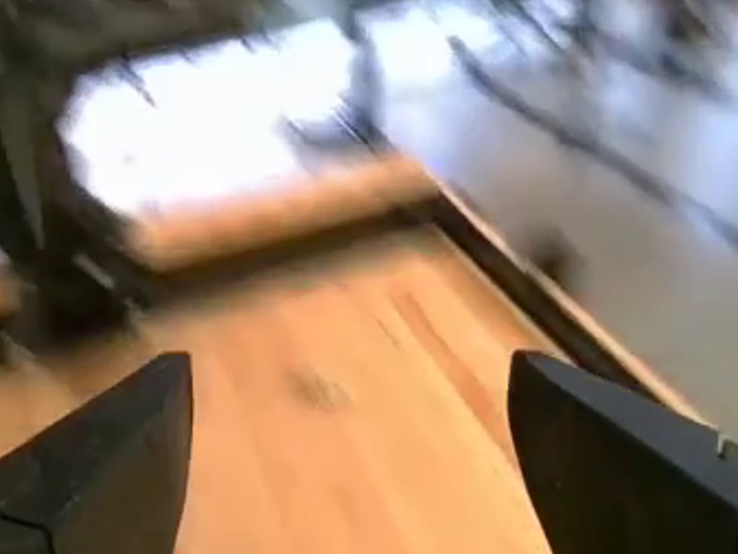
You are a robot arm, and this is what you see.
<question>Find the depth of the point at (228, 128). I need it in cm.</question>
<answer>Looks like 302.1cm.</answer>
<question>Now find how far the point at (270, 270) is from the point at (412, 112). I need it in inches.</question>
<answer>I'd say 96.7in.</answer>
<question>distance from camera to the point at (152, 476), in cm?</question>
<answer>It's roughly 8.1cm from the lens.</answer>
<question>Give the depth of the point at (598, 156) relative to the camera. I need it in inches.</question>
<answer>103.7in or so.</answer>
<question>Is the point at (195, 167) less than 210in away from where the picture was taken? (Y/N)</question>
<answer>Y</answer>
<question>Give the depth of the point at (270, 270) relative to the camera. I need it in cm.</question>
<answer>That's 68.5cm.</answer>
